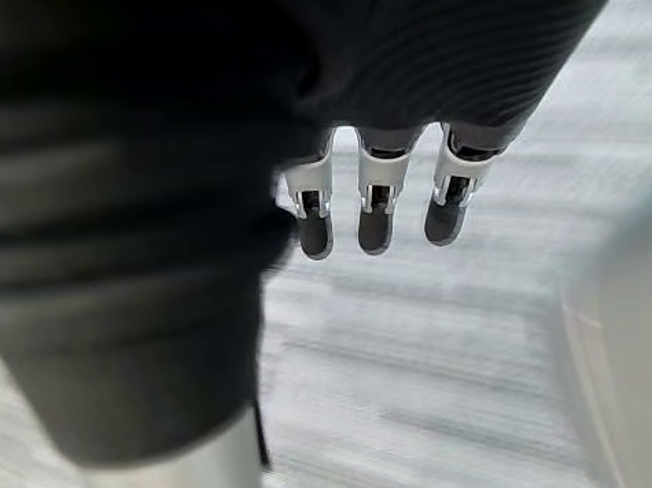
Comparing the surface at (487, 477) with the surface at (254, 292), the nearer to the camera is the surface at (254, 292).
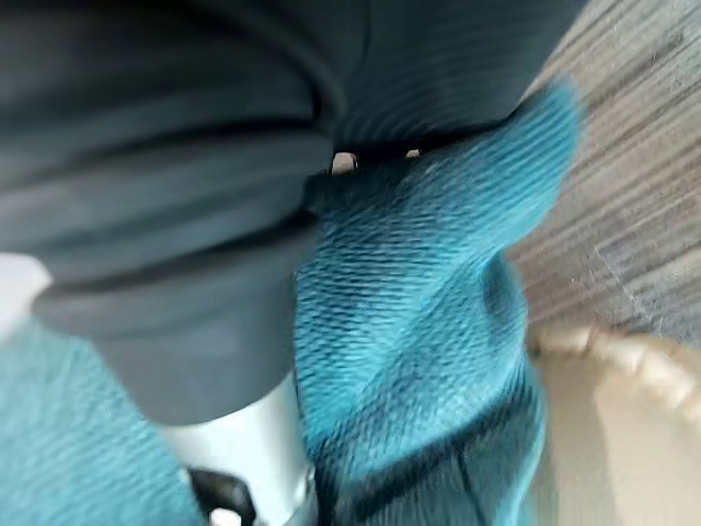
Comparing the surface at (23, 263) with the surface at (234, 111), the nearer to the camera is the surface at (234, 111).
